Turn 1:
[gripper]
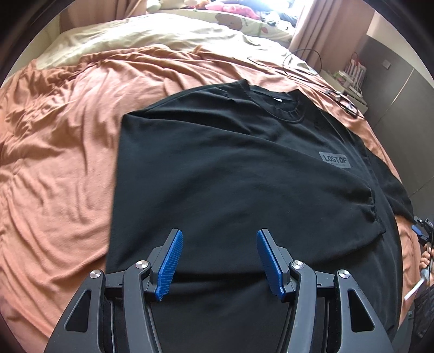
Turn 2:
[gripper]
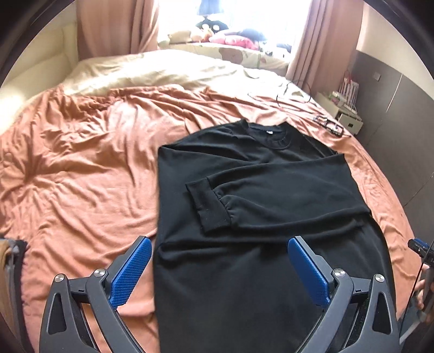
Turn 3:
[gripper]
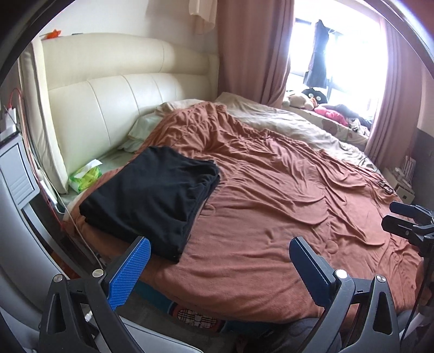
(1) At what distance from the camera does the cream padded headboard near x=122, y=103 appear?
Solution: 612 mm
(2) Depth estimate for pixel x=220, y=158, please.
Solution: 736 mm
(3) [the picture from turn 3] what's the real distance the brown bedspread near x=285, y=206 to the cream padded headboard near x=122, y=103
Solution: 805 mm
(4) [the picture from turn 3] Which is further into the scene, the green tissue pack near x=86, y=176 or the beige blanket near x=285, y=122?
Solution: The beige blanket
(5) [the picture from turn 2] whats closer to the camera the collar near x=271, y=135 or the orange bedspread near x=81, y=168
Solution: The orange bedspread
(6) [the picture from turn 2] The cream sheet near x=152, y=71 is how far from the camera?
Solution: 585 mm
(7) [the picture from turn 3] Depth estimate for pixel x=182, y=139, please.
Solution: 697 mm
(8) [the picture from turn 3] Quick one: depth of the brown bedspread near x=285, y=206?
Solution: 499 mm
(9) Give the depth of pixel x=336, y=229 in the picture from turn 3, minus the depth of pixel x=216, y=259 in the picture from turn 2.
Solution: 192 mm
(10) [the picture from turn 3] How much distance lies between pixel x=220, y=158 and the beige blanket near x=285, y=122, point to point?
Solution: 662 mm
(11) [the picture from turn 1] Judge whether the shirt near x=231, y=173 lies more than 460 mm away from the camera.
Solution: Nope
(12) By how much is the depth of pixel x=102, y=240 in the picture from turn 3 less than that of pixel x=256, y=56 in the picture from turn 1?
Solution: 183 mm
